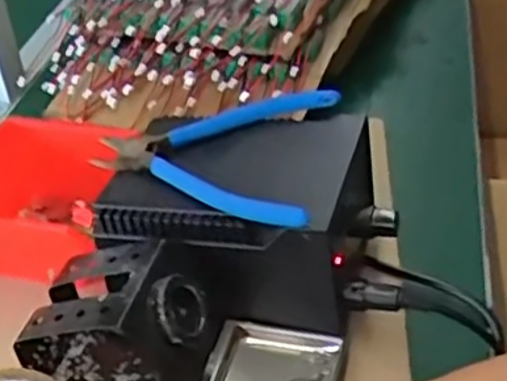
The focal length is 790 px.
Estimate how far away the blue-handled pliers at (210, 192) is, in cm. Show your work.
Opposite edges: (93, 163), (309, 219)
Real size parallel to the image plane ~ 12.6 cm
Size in the image = sqrt((309 - 93)**2 + (219 - 163)**2) = 223 px
Depth = focal length * real size / size in the image = 790 * 12.6 / 223 = 44.6 cm
